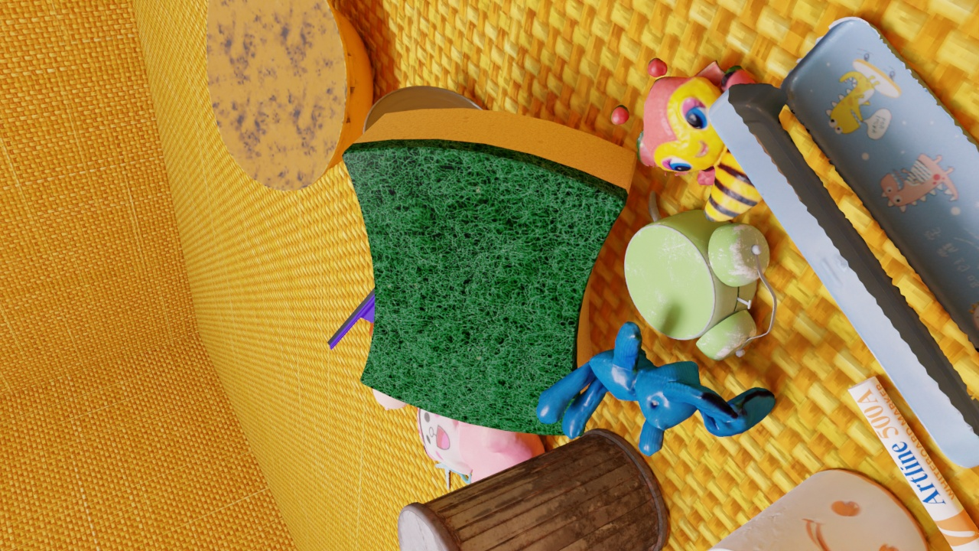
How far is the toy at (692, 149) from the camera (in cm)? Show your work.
Edge pixels: (715, 62), (715, 221)
Physical span ≈ 9.5 cm
Span in pixels = 221 - 62 = 159 px
Focal length ≈ 700 px
Distance = focal length × physical span / span in pixels = 700 × 9.5 / 159 = 41.8 cm
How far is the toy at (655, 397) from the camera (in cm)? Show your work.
Edge pixels: (536, 413), (775, 400)
Physical span ≈ 16.1 cm
Span in pixels = √((775 - 536)² + (413 - 400)²) = 239 px
Distance = focal length × physical span / span in pixels = 700 × 16.1 / 239 = 47.2 cm
